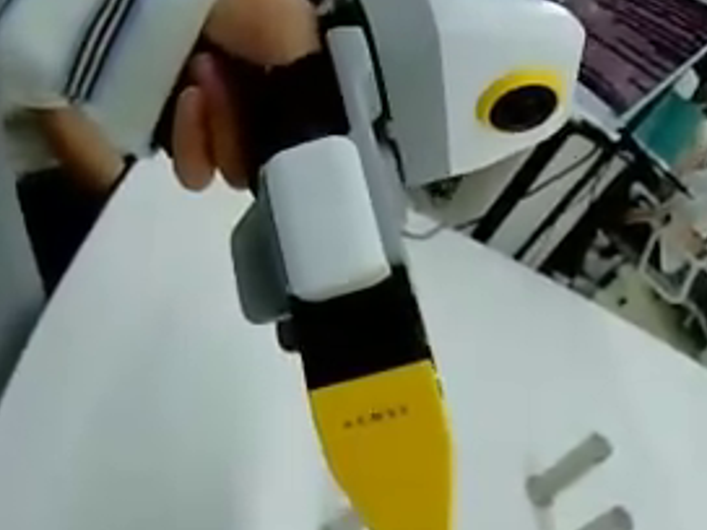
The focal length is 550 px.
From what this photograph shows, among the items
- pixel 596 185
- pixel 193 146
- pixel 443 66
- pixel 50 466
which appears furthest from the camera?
pixel 596 185

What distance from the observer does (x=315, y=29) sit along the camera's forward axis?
141 millimetres

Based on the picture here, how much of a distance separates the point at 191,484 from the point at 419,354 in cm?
18.3

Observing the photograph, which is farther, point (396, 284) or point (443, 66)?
point (443, 66)

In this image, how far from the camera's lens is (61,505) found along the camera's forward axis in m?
0.200

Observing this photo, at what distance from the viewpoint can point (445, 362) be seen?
410mm

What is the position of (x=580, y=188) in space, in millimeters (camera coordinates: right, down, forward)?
(832, -313, 1929)

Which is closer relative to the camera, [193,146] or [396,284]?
[396,284]

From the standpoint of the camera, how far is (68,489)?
0.207 m

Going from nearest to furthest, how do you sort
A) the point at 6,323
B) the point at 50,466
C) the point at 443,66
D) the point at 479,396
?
the point at 443,66 < the point at 50,466 < the point at 6,323 < the point at 479,396

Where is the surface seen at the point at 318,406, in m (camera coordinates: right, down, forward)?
(-0.007, 0.028, 0.107)

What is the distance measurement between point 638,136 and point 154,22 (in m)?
1.944

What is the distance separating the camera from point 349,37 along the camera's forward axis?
0.429ft

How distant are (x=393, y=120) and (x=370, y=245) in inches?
2.55

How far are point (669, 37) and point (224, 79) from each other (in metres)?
0.671

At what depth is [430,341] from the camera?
1.388 feet

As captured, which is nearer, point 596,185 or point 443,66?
point 443,66

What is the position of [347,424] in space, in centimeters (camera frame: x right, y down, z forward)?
(-0.2, 3.1, 10.6)

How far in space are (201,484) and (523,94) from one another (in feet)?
0.712

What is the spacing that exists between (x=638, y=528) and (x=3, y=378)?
46.0 centimetres

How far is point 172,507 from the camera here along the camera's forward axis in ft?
0.741

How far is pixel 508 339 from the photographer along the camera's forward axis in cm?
48.3

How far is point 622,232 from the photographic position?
7.328 ft
